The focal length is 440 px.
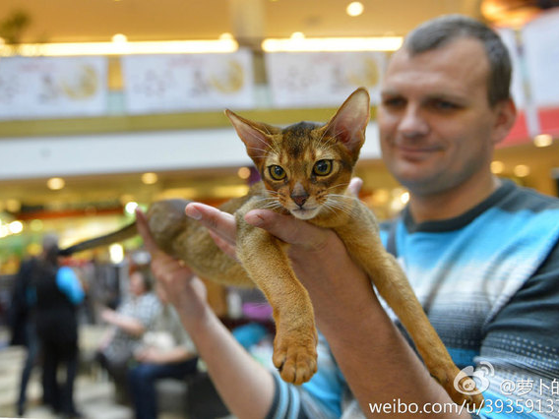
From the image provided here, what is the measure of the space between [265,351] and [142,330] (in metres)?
2.22

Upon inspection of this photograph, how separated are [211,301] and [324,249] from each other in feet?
2.43

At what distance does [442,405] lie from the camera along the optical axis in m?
0.84

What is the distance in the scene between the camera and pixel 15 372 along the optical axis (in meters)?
3.68

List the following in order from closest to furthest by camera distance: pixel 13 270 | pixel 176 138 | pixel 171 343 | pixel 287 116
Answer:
pixel 287 116 → pixel 176 138 → pixel 171 343 → pixel 13 270

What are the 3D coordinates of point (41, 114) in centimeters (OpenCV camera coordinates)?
(-92, -37, 169)

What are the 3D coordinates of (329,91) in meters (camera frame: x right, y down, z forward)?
(0.09, -0.22, 0.84)

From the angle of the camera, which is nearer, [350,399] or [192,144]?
[350,399]

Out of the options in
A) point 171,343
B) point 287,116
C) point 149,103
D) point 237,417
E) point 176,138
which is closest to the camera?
point 287,116

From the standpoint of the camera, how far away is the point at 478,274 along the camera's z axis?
1.08 meters

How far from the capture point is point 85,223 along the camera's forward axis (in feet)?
4.94

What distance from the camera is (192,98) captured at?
1.22 metres

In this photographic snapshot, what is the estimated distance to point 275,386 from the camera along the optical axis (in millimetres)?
1426

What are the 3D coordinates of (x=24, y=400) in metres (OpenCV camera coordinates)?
(-1.81, 1.35, 3.09)

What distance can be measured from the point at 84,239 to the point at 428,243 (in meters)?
1.01

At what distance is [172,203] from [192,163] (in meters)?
0.43

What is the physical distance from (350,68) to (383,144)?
246 millimetres

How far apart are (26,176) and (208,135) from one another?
1754 millimetres

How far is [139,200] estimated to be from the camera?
140 cm

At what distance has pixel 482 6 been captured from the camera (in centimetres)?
138

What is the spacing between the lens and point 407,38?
1.06m

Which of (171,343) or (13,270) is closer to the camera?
(171,343)

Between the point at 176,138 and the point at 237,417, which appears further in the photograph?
the point at 176,138
